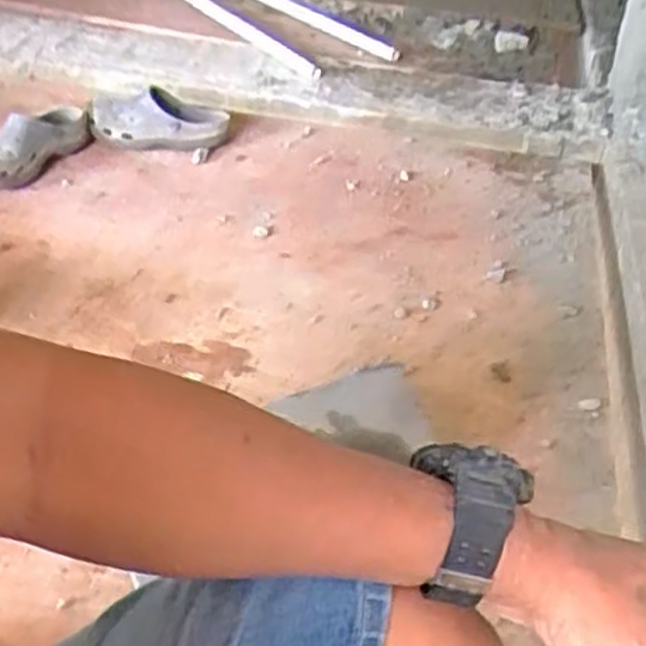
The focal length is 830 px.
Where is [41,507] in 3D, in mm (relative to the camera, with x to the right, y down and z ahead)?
(-108, 70, 318)

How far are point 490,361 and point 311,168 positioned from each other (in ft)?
1.800

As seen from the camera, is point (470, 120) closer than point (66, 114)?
No

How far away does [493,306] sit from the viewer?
3.638 ft

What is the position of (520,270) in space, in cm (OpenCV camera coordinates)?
(27.5, -7.3, 116.7)

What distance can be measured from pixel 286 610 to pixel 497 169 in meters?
1.153

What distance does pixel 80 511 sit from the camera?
317 millimetres

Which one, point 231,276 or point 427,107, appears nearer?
point 231,276

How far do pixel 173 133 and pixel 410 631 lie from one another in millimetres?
1131

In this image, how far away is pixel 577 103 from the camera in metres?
1.636

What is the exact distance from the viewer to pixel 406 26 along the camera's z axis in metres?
2.096

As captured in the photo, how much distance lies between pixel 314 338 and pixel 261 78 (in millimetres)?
771

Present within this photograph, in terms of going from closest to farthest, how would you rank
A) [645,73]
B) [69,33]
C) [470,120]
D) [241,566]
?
[241,566]
[645,73]
[470,120]
[69,33]

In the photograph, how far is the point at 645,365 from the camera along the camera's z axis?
1010mm

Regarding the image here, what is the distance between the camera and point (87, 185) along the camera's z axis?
4.257ft

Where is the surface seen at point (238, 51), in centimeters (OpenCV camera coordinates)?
(-18.6, -60.0, 182.0)

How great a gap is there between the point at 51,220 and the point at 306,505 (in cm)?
97.7

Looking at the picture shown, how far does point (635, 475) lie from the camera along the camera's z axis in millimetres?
1031

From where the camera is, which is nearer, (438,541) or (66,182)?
(438,541)

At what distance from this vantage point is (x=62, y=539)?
1.090ft

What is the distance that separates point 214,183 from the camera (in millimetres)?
1338

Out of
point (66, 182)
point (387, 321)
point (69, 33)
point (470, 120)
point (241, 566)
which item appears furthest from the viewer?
point (69, 33)

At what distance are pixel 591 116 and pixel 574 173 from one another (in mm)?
150
